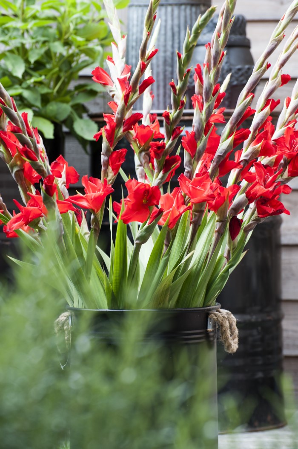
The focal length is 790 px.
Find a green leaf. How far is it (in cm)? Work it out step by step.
Position in the image: (120, 264)
Endpoints: (119, 307), (120, 219)
Apparent size = sqrt((120 - 119)**2 + (307 - 219)**2) = 88 px
Actual size ~ 17.4 cm
Distance from the camera = focal length * actual size / apparent size = 790 * 17.4 / 88 = 156.2 cm
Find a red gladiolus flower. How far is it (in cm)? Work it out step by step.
Position in the image: (138, 201)
Endpoints: (126, 224), (148, 184)
Apparent size = sqrt((148 - 126)**2 + (224 - 184)**2) = 46 px
Actual size ~ 8.4 cm
Distance from the camera = focal length * actual size / apparent size = 790 * 8.4 / 46 = 144.3 cm
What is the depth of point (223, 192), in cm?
156.2
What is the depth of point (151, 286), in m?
1.567
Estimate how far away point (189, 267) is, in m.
1.657
